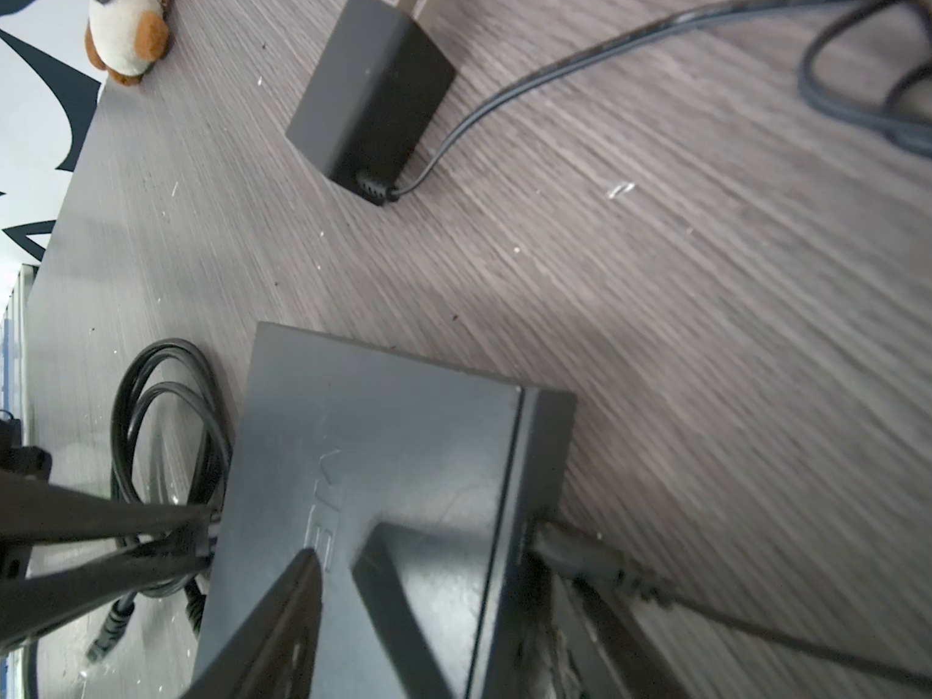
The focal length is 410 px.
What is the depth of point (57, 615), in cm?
12.9
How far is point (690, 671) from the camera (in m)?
0.080
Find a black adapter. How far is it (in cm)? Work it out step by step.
Position in the image: (383, 76)
Edge pixels: (324, 48), (438, 105)
Span in the image = √((438 - 324)² + (105 - 48)²) = 127 px
Actual span ≈ 4.0 cm
Depth = focal length · actual span / span in the image = 410 · 4.0 / 127 = 12.9 cm
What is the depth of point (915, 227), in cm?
6.9
